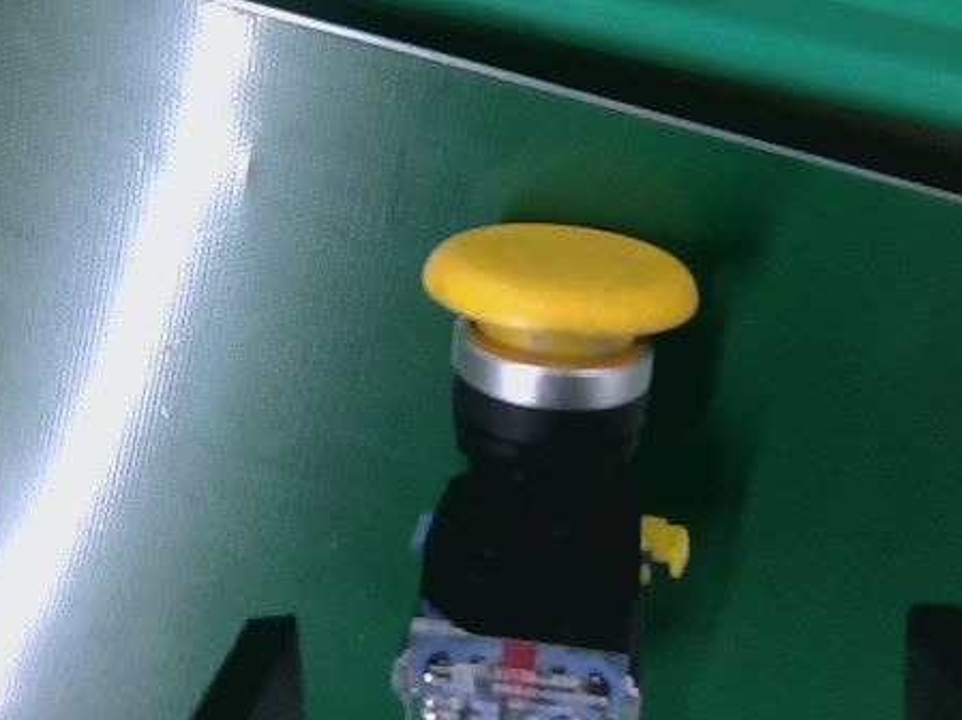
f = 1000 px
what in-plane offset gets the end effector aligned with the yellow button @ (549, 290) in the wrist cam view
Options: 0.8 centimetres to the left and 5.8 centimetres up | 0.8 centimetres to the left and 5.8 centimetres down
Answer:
0.8 centimetres to the left and 5.8 centimetres up
